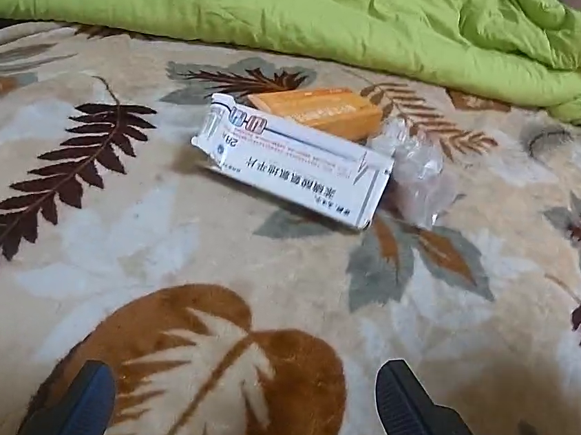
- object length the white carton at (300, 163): 5 in
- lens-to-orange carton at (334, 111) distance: 12 in
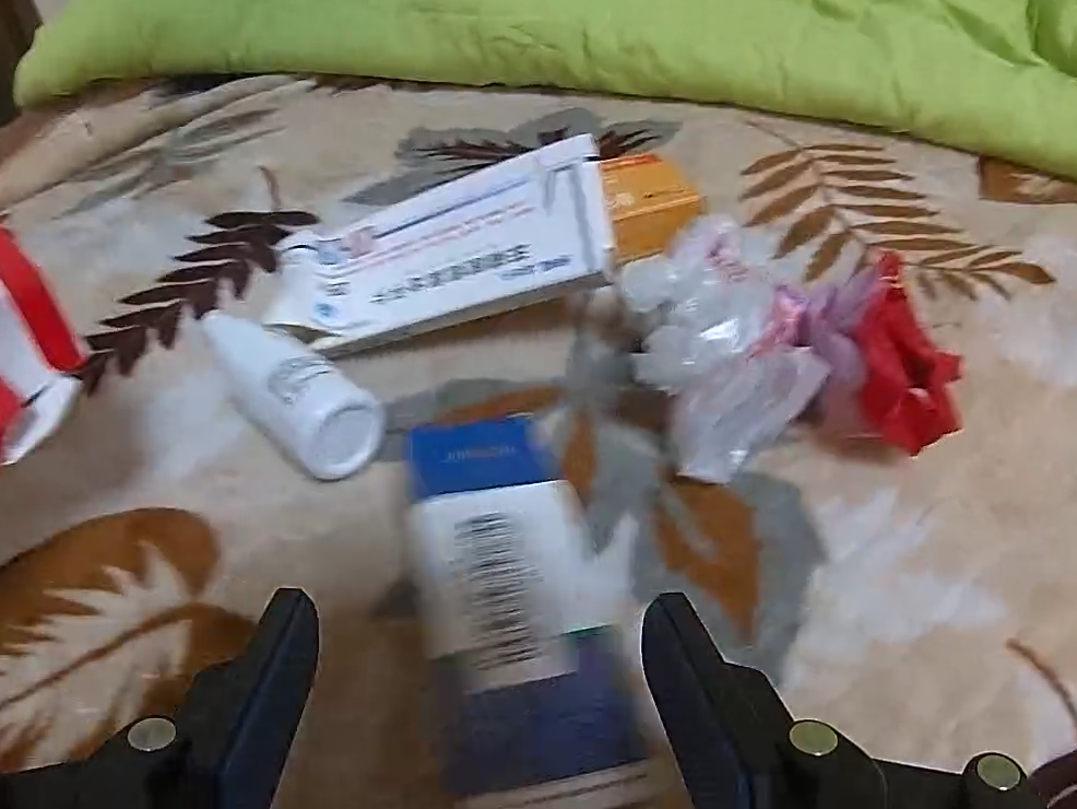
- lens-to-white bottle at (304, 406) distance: 7 in
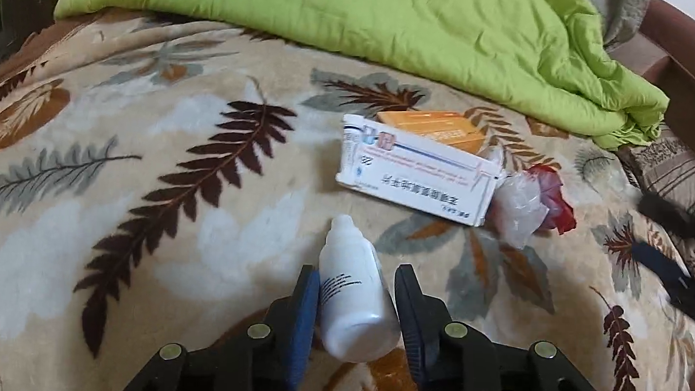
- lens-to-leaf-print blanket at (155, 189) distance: 6 in
